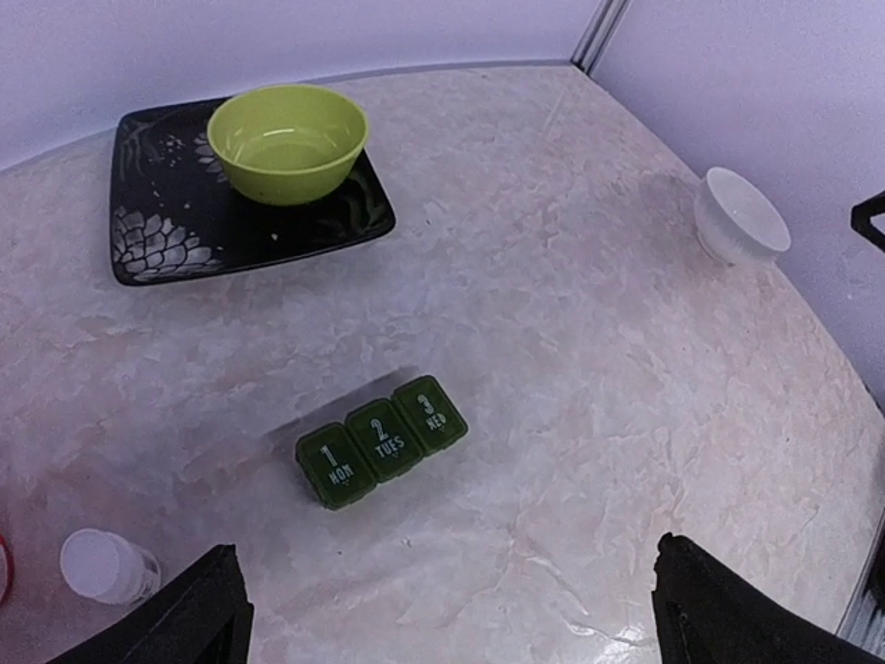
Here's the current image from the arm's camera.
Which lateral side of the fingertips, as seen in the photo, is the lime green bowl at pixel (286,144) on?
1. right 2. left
2.
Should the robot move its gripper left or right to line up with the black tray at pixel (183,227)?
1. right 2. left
2.
